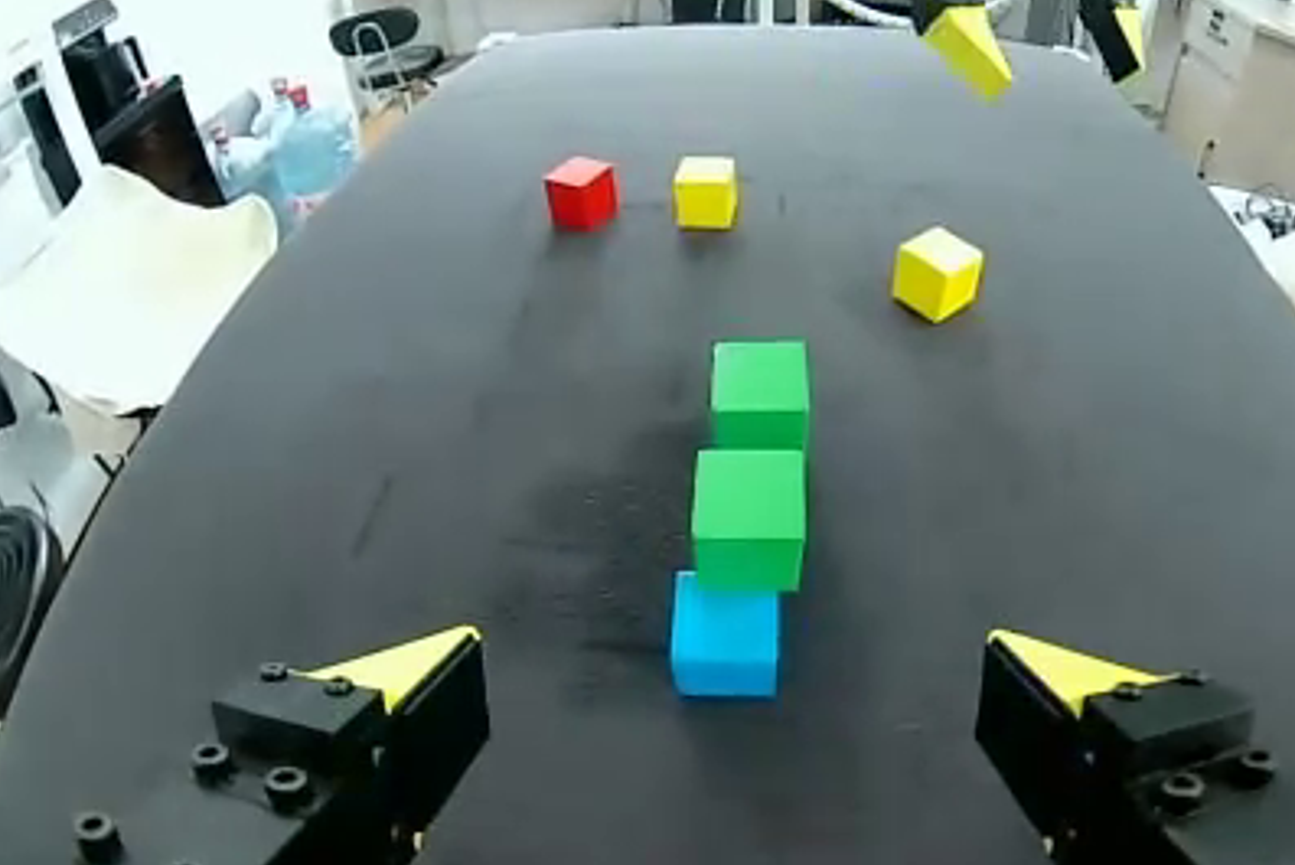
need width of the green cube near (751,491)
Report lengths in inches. 1.2 inches
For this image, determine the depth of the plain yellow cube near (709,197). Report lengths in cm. 37.4 centimetres
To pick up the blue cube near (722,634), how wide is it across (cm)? 3.0 centimetres
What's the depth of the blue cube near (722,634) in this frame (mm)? 188 millimetres
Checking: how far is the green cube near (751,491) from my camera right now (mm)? 191 millimetres
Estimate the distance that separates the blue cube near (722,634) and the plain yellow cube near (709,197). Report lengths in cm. 25.7 centimetres
